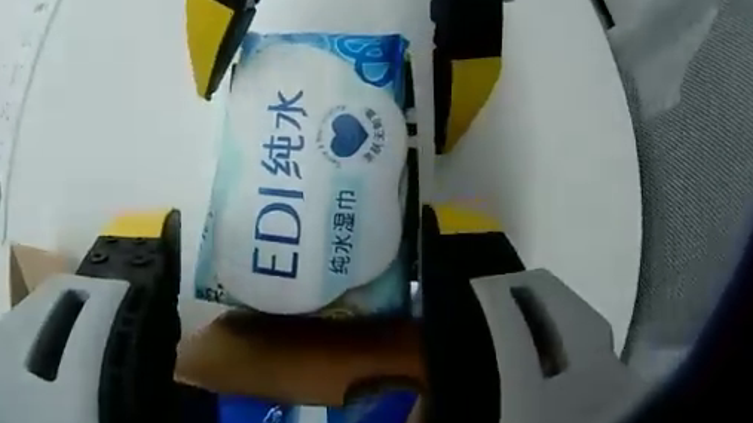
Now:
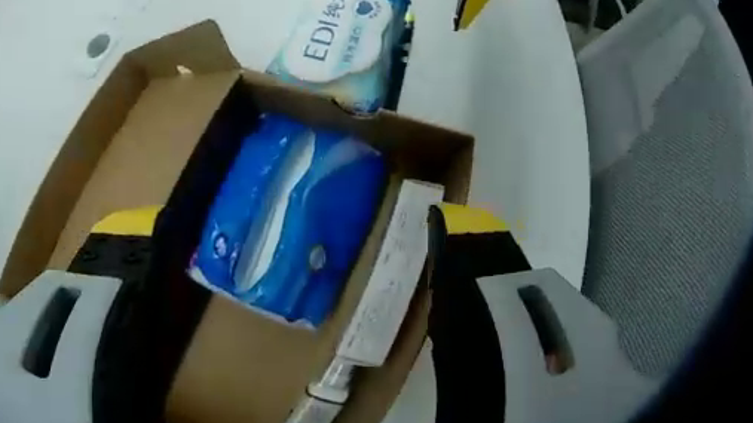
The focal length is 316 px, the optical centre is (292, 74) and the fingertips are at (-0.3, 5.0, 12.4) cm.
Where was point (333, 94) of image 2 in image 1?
[329, 315]
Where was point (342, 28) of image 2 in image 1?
[313, 200]
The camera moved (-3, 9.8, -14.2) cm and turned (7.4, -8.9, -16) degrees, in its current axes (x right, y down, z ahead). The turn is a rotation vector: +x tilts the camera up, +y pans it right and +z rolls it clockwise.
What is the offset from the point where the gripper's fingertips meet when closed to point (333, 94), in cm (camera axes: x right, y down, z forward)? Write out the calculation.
In image 1: (329, 315)
Lens distortion: too large to triangulate
Depth ≈ 22.9 cm
Right of the camera = (x - centre x) × depth / focal length = (333 - 292) × 22.9 / 316 = 3.0 cm
Down from the camera = (y - centre y) × depth / focal length = (94 - 74) × 22.9 / 316 = 1.4 cm
Offset = (right, down, depth) - fingertips = (3.0, 1.4, 22.9) - (-0.3, 5.0, 12.4) = (3.3, -3.6, 10.5) cm
Between the fingers? no
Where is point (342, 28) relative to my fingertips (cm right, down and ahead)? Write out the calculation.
In image 1: (313, 200)
Lens distortion: small
With the camera's turn undone = (313, 200) rotated by (-7.4, 8.9, 16) degrees = (321, 260)
Parallax in y = 260 - 28 = 232 px
Pixels from centre = 260 - 74 = 186 px
Depth = (focal length × move down - pixels from centre × move ahead) / parallax = (316 × 9.8 - 186 × (-14.2)) / 232 = (3096.8 - (-2641.2)) / 232 = 5738 / 232 = 24.7 cm
Right of the camera = (x - centre x) × depth / focal length = (342 - 292) × 24.7 / 316 = 3.9 cm
Down from the camera = (y - centre y) × depth / focal length = (28 - 74) × 24.7 / 316 = -3.6 cm
Offset = (right, down, depth) - fingertips = (3.9, -3.6, 24.7) - (-0.3, 5.0, 12.4) = (4.2, -8.6, 12.3) cm
Between the fingers? no
